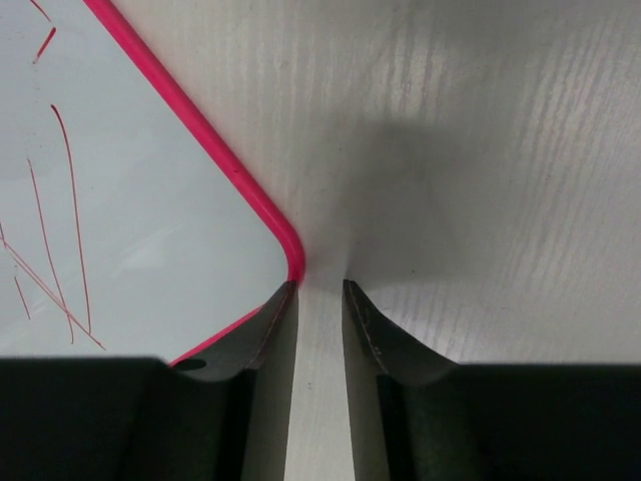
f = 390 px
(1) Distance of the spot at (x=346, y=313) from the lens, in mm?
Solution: 138 mm
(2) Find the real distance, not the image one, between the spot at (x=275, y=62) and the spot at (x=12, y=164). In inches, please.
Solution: 5.8 in
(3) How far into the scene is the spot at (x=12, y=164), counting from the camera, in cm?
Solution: 18.5 cm
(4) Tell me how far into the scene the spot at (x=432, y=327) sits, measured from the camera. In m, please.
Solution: 0.145 m
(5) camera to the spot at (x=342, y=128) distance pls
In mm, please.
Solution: 126 mm
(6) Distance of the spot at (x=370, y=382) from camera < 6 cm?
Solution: no
